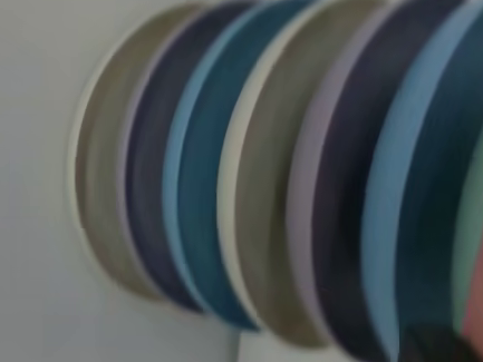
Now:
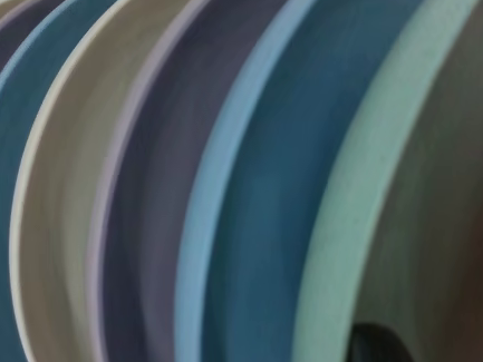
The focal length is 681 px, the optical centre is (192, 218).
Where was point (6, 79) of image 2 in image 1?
[222, 46]
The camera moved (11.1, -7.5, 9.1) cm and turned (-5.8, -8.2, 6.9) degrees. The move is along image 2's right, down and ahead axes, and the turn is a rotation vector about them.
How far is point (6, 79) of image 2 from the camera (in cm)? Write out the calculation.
Match in image 1: (222, 46)
Lens distortion: small
Corrected for the turn = (222, 46) rotated by (5.8, 8.2, -6.9) degrees = (297, -41)
Parallax in x = 297 − 6 = 291 px
Pixels from centre = 297 − 192 = 105 px
Depth = (focal length × move right − pixels from centre × move ahead) ÷ parallax = (681 × 11.1 − 105 × 9.1) ÷ 291 = (7559.1 − 955.5) ÷ 291 = 6603.6 ÷ 291 = 22.7 cm
